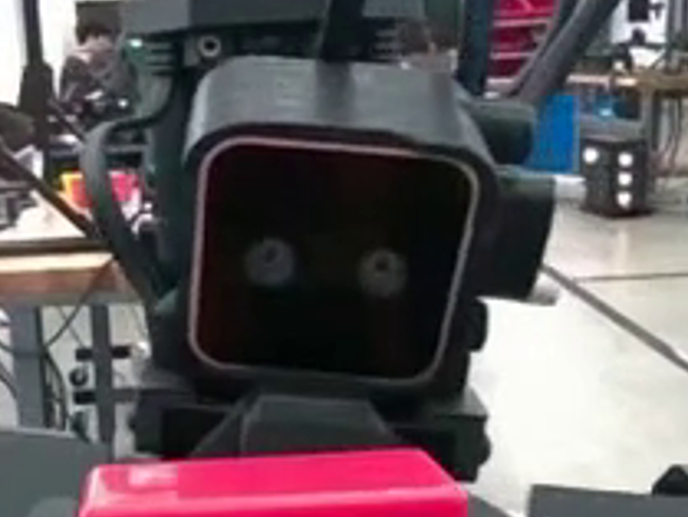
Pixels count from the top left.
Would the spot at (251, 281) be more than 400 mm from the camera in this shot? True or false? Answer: false
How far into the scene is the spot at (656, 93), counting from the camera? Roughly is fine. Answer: 578 cm, roughly.
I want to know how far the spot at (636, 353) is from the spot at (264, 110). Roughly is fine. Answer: 384 cm or so.
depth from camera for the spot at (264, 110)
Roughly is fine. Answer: Around 17 cm.
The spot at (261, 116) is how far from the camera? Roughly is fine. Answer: Somewhere near 17 cm.
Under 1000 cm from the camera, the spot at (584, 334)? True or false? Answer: true
